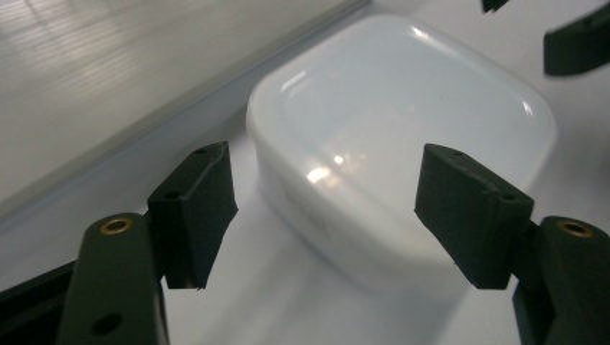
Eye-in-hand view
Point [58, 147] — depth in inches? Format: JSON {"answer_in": 6.5}
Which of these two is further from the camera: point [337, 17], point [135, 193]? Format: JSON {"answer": "point [337, 17]"}
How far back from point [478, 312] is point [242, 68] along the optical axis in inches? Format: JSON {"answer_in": 2.6}
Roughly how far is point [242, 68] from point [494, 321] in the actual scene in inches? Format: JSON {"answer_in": 8.5}
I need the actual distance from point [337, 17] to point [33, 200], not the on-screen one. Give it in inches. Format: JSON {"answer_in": 10.1}
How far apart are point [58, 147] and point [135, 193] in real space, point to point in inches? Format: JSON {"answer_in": 1.8}
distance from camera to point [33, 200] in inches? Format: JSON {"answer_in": 6.2}
